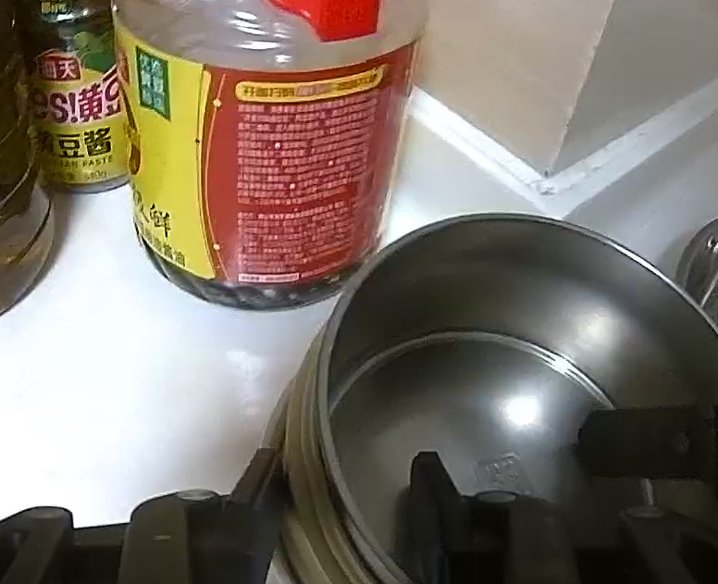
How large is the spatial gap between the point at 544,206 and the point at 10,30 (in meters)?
0.218

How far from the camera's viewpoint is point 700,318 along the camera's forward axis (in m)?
0.167

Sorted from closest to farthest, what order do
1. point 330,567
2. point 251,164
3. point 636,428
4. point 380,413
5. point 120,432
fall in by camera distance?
point 330,567 < point 636,428 < point 380,413 < point 251,164 < point 120,432

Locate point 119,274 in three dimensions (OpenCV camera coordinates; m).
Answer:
(-0.104, -0.008, 0.290)

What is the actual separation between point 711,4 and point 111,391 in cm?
31.9

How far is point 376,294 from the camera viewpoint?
0.547 feet

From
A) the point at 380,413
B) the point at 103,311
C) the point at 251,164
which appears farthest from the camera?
the point at 103,311

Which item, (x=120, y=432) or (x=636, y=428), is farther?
(x=120, y=432)

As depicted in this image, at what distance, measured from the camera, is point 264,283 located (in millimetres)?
267

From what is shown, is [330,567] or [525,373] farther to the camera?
[525,373]

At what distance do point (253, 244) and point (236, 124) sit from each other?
5.4 cm

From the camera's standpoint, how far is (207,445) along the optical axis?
0.244 metres

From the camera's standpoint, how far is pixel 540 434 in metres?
0.198

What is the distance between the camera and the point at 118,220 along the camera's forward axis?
12.24 inches

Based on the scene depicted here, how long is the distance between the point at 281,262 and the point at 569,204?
119 mm

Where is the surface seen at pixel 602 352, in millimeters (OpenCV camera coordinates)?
(70, 17, 190)

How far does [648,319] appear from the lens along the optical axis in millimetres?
179

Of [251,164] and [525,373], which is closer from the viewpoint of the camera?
[525,373]

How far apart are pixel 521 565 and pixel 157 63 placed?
0.582 ft

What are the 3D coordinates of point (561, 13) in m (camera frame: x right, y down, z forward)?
(0.074, -0.102, 0.232)

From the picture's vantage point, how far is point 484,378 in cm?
19.9

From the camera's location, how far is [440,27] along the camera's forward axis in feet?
0.915

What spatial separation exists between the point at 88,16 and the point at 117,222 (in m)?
0.100
